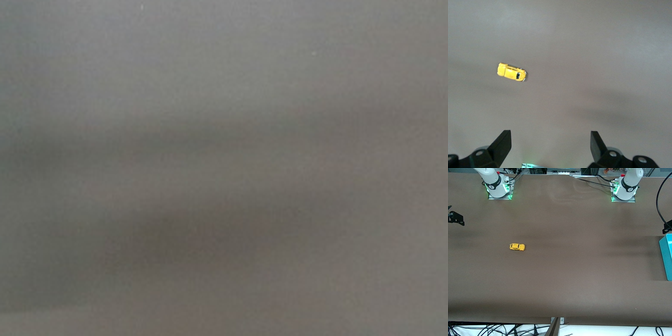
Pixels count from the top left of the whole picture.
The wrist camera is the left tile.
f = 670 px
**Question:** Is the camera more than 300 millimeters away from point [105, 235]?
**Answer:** Yep

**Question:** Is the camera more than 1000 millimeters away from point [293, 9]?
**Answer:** Nope

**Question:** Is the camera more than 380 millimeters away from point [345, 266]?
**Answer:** Yep

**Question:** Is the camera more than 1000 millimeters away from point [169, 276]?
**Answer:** Nope

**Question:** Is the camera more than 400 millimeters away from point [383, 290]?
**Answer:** Yep

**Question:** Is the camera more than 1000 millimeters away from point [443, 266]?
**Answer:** Nope

